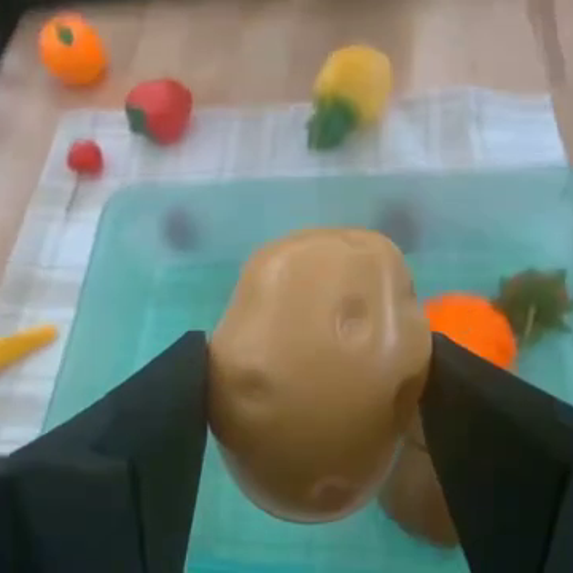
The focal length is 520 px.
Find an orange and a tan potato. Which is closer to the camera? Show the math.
Orange: at (70, 48), depth ≈ 41.2 cm
Tan potato: at (319, 355), depth ≈ 8.9 cm
Depths: 8.9 < 41.2
Closer: tan potato
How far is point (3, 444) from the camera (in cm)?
29.0
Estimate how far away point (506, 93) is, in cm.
36.1
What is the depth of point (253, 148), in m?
0.373
